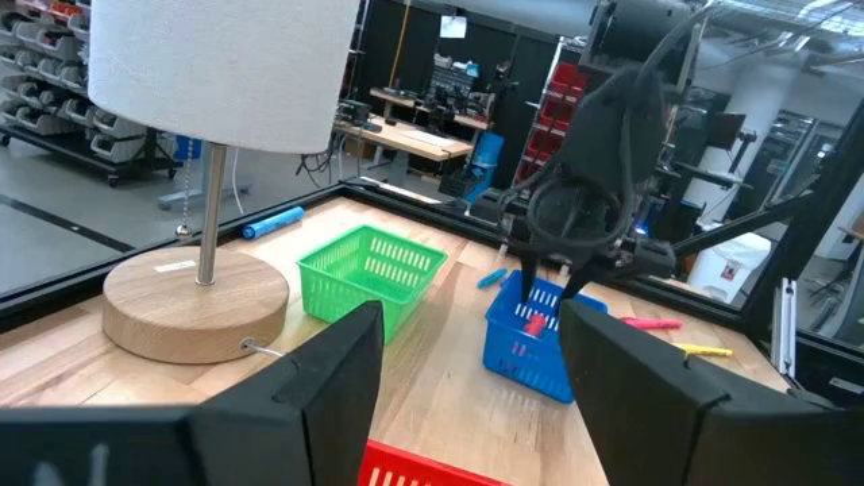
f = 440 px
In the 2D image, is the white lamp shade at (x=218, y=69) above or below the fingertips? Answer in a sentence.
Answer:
In the 2D image, the white lamp shade at (x=218, y=69) is above the fingertips.
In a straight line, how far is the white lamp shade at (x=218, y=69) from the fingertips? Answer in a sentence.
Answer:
The distance separating the white lamp shade at (x=218, y=69) from the fingertips is 243 millimetres.
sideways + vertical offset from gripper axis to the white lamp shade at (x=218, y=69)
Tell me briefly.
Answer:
The gripper should go 142 millimetres left and 67 millimetres up.
